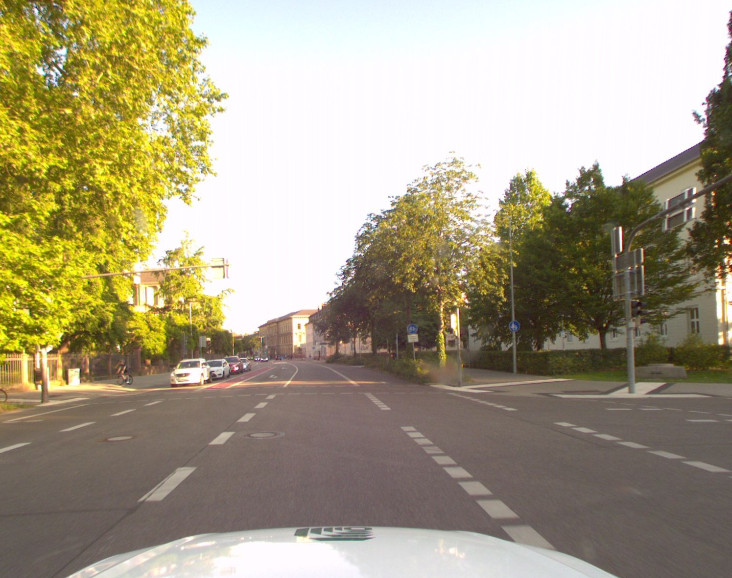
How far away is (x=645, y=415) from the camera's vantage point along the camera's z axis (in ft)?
34.7

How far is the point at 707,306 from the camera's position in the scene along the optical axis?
3336 centimetres

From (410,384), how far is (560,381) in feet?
21.1

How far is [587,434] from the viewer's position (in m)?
8.33

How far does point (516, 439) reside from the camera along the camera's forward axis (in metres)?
8.04

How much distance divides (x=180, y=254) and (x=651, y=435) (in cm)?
7449

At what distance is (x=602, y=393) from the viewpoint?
53.5ft

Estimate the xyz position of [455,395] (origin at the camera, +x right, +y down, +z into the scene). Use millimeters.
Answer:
(3064, 3712, 16616)

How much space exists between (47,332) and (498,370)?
24.0m

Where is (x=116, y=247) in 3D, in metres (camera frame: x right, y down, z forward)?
(-12.68, -2.07, 23.50)

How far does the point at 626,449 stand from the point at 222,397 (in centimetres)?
1411

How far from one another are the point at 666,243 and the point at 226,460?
2555 cm

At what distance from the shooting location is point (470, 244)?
2139 cm

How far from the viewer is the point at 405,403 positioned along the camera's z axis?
1407 centimetres

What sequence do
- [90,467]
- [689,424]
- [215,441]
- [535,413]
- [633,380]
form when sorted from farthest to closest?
[633,380], [535,413], [689,424], [215,441], [90,467]

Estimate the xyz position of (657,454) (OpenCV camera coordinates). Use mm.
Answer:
(4000, 2285, 6688)

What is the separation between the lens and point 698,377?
1975 centimetres

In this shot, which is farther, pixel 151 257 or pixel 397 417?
pixel 151 257

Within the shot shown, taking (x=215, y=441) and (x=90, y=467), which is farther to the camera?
(x=215, y=441)

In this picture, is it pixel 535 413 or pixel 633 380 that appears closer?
pixel 535 413

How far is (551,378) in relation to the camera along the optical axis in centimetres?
2250

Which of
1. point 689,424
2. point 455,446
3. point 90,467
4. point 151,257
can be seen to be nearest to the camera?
point 90,467

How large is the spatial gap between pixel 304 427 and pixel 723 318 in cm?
3306
